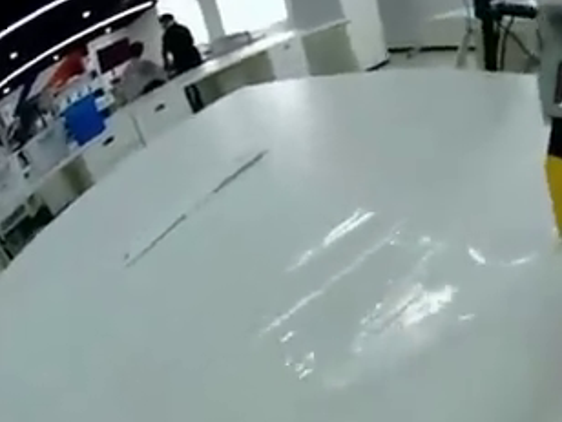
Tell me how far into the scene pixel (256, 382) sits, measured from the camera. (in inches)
roughly 10.0 inches
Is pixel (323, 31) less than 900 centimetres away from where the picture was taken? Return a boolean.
true
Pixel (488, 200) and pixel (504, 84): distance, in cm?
roughly 42.6 centimetres
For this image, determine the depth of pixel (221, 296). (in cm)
roughly 35.5 centimetres
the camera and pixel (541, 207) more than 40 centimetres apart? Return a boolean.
false
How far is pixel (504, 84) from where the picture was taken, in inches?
roughly 24.4 inches
